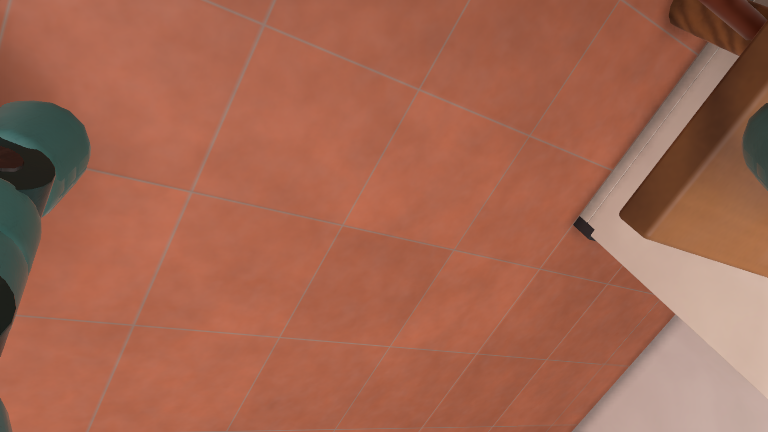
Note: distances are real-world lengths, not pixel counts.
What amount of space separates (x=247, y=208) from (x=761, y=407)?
1.59 m

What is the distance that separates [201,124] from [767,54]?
2.825 ft

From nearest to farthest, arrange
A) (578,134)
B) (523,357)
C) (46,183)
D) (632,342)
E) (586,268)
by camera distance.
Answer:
1. (46,183)
2. (578,134)
3. (586,268)
4. (523,357)
5. (632,342)

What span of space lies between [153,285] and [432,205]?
0.55 meters

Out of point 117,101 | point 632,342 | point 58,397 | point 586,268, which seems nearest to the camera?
point 117,101

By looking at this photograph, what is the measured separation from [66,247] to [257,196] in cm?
31.0

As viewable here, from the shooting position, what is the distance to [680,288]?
4.025ft

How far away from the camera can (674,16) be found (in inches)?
46.38

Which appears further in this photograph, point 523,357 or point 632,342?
point 632,342

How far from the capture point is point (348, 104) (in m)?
1.01

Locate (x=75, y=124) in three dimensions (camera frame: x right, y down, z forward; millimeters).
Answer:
(-61, -18, 119)

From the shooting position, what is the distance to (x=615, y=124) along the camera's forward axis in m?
1.31

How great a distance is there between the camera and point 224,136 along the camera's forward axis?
956 millimetres

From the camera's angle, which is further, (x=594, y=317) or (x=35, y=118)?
(x=594, y=317)

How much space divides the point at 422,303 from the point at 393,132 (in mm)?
484

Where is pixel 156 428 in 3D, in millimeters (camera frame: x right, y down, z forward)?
(-486, 454, 1288)

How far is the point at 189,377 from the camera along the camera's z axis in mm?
1239

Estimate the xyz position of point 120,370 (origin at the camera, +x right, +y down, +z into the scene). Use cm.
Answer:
(-50.4, 29.5, 115.2)

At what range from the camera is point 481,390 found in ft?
5.75

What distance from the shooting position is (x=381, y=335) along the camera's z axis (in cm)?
141.4

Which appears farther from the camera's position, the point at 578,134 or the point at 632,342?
the point at 632,342

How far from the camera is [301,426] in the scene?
1497 mm

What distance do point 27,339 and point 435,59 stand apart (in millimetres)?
845
